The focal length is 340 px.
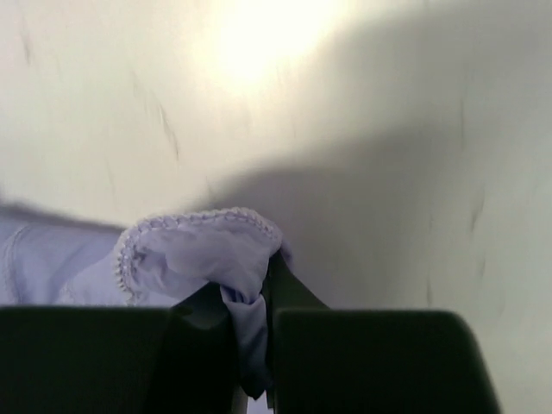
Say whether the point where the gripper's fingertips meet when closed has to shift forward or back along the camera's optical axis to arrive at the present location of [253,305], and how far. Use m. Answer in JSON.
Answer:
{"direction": "back", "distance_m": 0.067}

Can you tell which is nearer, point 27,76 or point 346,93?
point 346,93

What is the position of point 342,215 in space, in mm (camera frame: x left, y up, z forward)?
(-27, -1, 139)

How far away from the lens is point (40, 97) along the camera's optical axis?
14.7 cm

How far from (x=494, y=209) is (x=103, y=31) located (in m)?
0.16

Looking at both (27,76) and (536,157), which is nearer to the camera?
(536,157)

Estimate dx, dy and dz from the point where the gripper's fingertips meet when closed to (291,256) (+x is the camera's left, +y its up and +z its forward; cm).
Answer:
(-1.3, -0.3, -0.2)

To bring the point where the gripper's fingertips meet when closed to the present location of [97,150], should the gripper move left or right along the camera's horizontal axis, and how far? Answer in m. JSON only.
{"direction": "left", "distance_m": 0.075}

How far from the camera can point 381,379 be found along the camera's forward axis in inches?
1.17

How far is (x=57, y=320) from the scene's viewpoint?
33 mm

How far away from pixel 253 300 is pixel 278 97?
0.08 m

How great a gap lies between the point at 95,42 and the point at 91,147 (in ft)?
0.15

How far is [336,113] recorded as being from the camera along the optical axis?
0.12 metres

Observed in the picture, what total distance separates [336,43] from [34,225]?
16.7 cm

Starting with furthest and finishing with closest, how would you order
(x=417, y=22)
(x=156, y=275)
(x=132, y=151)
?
(x=132, y=151) → (x=156, y=275) → (x=417, y=22)

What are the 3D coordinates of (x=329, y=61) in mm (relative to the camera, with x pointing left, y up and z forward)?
(-19, 52, 117)

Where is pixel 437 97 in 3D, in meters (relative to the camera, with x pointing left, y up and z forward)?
(-0.055, 0.039, 0.114)

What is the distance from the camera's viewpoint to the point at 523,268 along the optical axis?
0.13 meters

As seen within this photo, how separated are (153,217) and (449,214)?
0.409ft

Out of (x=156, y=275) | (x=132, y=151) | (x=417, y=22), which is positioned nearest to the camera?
(x=417, y=22)

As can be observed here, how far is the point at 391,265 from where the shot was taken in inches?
5.67

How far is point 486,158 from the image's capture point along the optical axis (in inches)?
4.67

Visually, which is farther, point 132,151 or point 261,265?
point 132,151

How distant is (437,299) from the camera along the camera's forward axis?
0.15 m

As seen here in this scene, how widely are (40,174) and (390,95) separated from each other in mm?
164

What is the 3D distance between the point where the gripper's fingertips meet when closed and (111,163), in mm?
79

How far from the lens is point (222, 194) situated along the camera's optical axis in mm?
148
